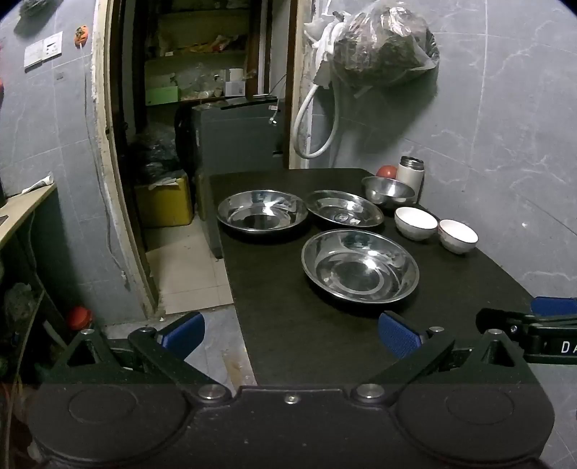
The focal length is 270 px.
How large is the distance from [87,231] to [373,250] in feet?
3.536

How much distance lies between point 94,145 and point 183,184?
1063mm

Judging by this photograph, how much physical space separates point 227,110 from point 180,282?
0.993 metres

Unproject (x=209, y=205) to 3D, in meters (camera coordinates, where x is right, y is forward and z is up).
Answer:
(-0.468, 1.510, 0.260)

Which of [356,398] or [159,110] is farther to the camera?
[159,110]

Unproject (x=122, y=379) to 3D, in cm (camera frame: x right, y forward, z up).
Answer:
(-4.8, 6.0, -3.7)

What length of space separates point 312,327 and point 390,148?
25.45 inches

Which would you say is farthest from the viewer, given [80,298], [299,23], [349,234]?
[80,298]

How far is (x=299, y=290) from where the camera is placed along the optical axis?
372mm

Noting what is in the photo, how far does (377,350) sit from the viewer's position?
0.951ft

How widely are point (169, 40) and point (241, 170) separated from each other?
4.478ft

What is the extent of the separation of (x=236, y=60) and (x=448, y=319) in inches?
91.11

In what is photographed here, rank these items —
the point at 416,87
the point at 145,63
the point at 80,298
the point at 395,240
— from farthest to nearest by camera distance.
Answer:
the point at 145,63 > the point at 80,298 > the point at 416,87 > the point at 395,240

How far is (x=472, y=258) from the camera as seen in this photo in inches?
18.33

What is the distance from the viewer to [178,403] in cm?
5.4

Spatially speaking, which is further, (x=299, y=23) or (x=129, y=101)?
(x=129, y=101)

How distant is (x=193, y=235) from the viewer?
1.911 meters

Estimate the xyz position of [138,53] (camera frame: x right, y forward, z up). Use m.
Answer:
(-1.166, 1.415, 1.509)

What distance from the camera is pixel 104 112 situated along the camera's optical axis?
27.53 inches

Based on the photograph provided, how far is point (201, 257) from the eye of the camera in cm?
171.0

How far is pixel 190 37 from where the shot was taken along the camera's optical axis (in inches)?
59.93

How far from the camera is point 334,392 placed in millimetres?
62
